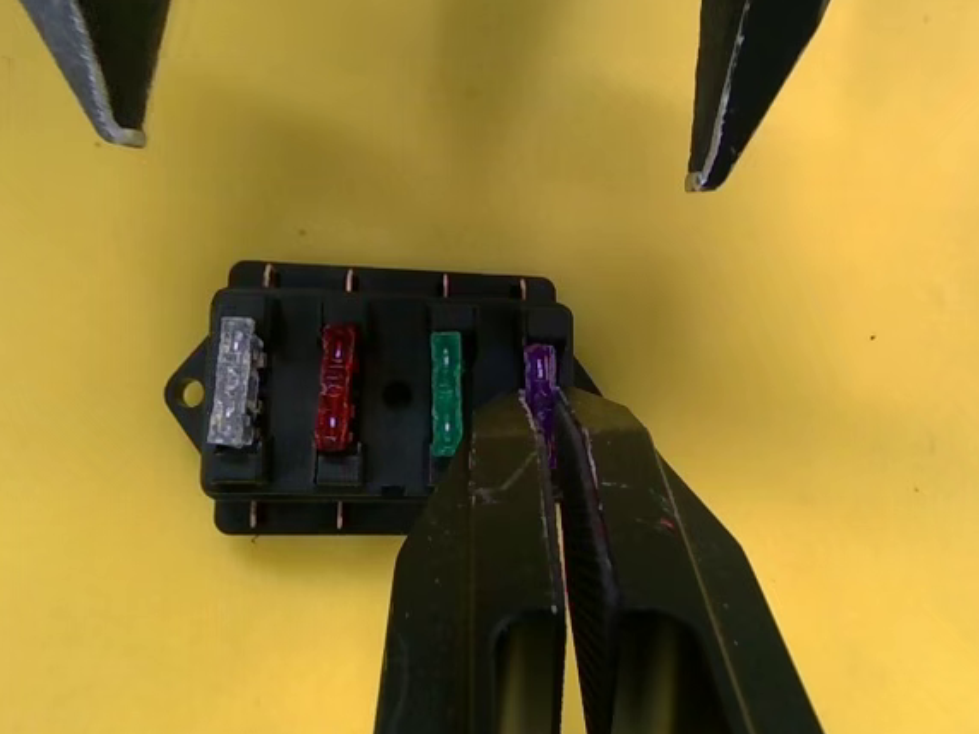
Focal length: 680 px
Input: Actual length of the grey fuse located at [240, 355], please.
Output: approximately 0.021 m
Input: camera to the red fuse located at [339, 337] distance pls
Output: approximately 0.118 m
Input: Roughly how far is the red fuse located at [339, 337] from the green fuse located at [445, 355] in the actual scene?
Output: approximately 0.019 m
